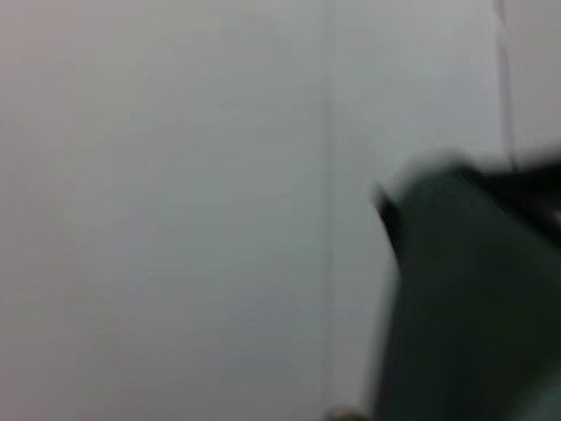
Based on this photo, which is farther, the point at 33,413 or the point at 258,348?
the point at 258,348

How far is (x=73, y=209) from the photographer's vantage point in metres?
0.50

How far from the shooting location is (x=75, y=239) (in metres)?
0.49

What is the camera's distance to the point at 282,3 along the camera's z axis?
0.67 m

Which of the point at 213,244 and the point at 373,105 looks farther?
the point at 373,105

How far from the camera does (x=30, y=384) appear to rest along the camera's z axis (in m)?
0.46

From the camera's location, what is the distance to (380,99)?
742 mm

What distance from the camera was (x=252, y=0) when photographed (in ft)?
2.12

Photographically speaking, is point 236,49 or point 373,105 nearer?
point 236,49

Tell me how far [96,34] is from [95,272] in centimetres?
18.5

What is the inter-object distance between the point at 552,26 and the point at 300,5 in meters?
0.39

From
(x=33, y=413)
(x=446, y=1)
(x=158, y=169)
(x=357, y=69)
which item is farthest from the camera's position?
(x=446, y=1)

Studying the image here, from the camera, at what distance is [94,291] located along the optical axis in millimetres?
496

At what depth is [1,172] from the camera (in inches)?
18.46

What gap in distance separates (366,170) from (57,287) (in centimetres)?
34.8

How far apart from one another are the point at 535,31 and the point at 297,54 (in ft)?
1.32

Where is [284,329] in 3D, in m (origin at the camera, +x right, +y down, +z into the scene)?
(0.004, 0.106, 0.600)

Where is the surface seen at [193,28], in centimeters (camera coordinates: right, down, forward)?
(-7.5, -15.7, 59.5)

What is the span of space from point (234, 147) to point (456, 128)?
0.34 meters

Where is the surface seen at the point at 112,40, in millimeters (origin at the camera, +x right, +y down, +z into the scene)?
(-131, -133, 542)

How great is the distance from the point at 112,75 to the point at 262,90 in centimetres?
15.0

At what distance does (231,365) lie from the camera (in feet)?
1.83

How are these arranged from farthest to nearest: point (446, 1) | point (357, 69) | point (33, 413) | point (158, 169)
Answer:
point (446, 1)
point (357, 69)
point (158, 169)
point (33, 413)
